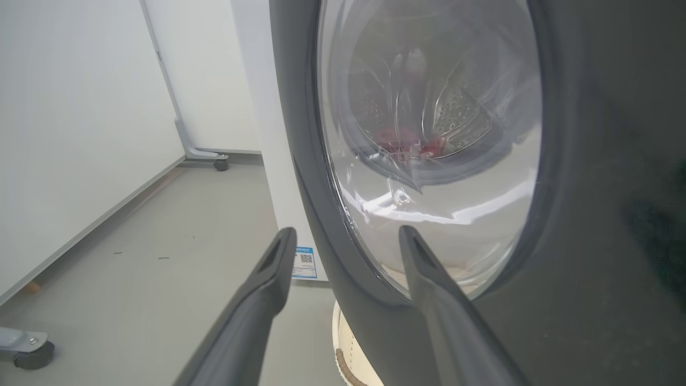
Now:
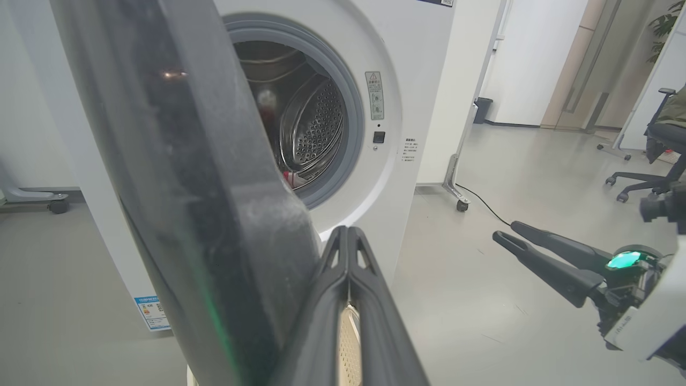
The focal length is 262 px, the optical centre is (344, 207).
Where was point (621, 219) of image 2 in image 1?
out of view
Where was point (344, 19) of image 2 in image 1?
out of view
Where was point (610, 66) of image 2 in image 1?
out of view
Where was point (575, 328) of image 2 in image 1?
out of view
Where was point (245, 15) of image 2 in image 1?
out of view
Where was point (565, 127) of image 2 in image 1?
out of view
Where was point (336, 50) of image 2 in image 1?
out of view
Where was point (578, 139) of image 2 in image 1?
out of view
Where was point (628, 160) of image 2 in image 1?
out of view
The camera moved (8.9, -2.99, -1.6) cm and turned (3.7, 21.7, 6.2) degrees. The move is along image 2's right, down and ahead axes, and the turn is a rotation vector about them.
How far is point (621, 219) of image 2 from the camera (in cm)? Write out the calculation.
Same point in image 1: out of view, so can't triangulate
Estimated depth ≈ 125.7 cm
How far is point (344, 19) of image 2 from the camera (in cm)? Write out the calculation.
Same point in image 1: out of view, so can't triangulate
Estimated depth ≈ 34.4 cm
